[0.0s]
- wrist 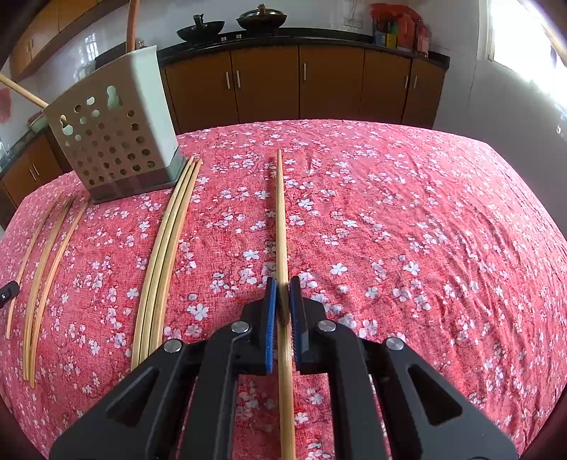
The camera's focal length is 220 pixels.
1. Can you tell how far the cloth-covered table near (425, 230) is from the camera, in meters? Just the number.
0.159
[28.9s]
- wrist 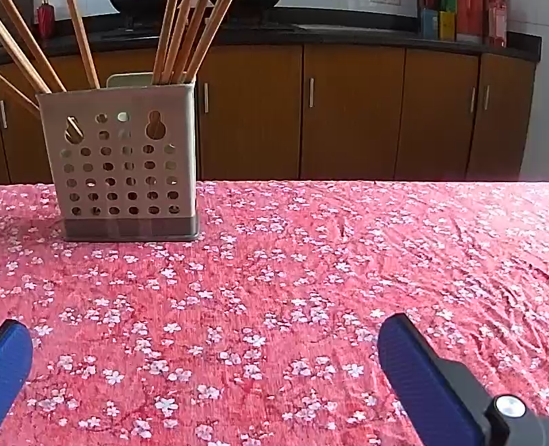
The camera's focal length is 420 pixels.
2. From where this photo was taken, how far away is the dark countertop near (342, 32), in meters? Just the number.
1.461
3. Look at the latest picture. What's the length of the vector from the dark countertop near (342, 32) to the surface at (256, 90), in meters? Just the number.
0.413
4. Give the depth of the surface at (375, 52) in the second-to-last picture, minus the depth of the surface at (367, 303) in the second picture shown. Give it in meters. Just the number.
0.622
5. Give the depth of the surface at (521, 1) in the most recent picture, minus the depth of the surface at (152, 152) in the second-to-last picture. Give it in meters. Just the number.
1.408
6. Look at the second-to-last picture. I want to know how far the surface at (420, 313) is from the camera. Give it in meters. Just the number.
0.114
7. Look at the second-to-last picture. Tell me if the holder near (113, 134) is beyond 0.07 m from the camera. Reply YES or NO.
YES.
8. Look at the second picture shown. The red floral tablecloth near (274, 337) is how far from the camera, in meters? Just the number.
0.272
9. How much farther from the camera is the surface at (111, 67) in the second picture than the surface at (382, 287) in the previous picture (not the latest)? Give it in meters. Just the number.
1.158
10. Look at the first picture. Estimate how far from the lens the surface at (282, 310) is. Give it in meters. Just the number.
0.115
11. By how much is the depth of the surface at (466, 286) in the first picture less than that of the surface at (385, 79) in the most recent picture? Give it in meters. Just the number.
1.383
